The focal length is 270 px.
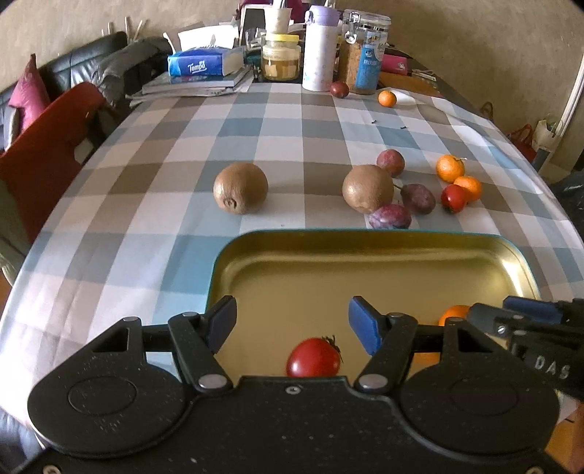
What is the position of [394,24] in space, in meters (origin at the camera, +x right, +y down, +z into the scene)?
(0.594, -1.262, 1.164)

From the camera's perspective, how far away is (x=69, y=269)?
21.8 cm

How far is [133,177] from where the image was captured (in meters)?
0.314

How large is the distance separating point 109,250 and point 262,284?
170mm

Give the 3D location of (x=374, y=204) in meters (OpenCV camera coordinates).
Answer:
(0.079, -0.033, 0.258)

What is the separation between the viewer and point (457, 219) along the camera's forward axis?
29.3 cm

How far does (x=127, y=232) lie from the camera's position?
25.5cm

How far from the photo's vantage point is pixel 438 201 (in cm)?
31.1

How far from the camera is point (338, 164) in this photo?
343 millimetres

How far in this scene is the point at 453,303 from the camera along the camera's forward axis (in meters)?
0.218

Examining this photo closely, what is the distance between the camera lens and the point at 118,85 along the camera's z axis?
1.852ft

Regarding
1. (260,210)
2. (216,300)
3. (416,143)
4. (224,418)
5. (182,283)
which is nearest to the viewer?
(224,418)

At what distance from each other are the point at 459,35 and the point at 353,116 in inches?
62.12

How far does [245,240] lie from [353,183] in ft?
0.396

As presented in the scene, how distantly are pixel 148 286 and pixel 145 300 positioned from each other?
0.014 meters

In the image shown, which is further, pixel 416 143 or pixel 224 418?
pixel 416 143

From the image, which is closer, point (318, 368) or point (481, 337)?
point (481, 337)

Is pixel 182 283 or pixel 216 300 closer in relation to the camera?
pixel 216 300

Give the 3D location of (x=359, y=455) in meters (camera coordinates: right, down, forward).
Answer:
(0.012, 0.041, 0.038)

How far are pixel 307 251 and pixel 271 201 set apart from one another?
0.276 feet

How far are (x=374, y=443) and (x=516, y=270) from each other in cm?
29.2

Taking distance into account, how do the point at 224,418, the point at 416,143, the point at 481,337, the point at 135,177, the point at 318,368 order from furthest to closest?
the point at 416,143, the point at 135,177, the point at 318,368, the point at 481,337, the point at 224,418

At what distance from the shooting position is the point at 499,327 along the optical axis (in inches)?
4.99
